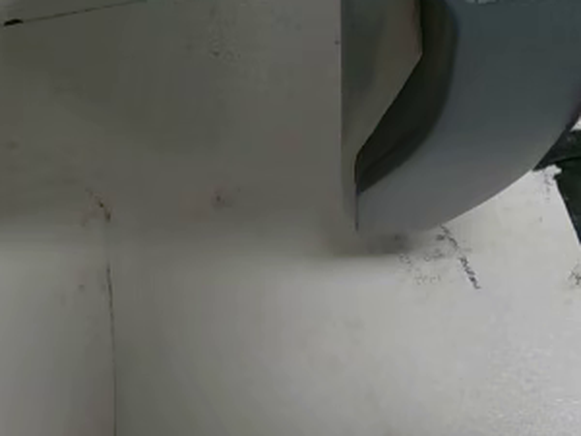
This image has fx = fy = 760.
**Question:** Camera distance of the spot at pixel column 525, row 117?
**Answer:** 0.087 metres

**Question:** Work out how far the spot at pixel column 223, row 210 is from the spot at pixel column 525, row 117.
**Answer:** 0.082 metres

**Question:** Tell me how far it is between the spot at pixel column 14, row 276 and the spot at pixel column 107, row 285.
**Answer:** 0.020 metres

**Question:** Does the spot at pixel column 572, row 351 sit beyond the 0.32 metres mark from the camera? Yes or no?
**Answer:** no

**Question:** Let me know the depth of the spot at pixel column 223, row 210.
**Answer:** 0.157 metres

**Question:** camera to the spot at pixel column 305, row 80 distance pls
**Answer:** 0.171 metres

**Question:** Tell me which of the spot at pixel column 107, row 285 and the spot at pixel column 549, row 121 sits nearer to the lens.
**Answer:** the spot at pixel column 549, row 121

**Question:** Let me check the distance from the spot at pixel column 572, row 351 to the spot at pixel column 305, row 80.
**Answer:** 0.081 metres

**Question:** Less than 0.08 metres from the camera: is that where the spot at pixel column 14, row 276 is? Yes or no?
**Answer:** no

